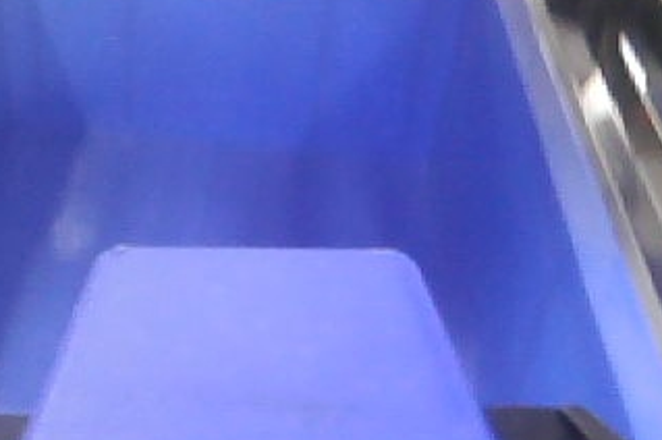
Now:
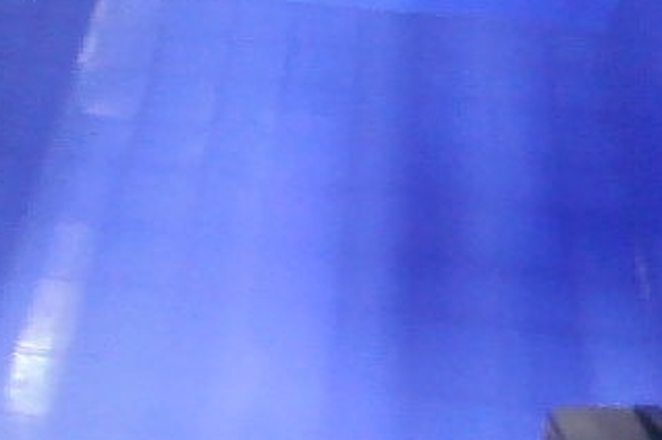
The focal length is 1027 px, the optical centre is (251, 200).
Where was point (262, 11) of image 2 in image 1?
[197, 149]
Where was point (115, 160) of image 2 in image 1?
[95, 228]
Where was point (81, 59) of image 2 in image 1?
[73, 175]
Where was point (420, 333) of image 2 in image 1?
hidden
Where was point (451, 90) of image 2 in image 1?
[323, 195]
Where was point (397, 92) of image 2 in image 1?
[287, 195]
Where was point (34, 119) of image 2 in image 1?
[40, 205]
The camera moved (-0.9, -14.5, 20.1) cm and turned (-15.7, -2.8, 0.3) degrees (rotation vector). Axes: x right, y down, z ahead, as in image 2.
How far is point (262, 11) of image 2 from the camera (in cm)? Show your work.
Same point in image 1: (197, 149)
Lens distortion: small
Without the rotation = (197, 149) rotated by (15.7, 2.8, -0.3) degrees = (245, -144)
Disparity in y = -144 - 11 = -155 px
Pixels from centre = -144 - 200 = -344 px
Depth = (focal length * move down - pixels from centre * move ahead) / disparity = (1027 * (-14.5) - (-344) * 20.1) / (-155) = (-14891.5 - (-6914.4)) / (-155) = -7977.1 / (-155) = 51.5 cm
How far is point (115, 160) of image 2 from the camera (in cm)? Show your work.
Same point in image 1: (95, 228)
Lens distortion: small
Without the rotation = (95, 228) rotated by (15.7, 2.8, -0.3) degrees = (142, -57)
Disparity in y = -57 - 160 = -217 px
Pixels from centre = -57 - 200 = -257 px
Depth = (focal length * move down - pixels from centre * move ahead) / disparity = (1027 * (-14.5) - (-257) * 20.1) / (-217) = (-14891.5 - (-5165.7)) / (-217) = -9725.8 / (-217) = 44.8 cm
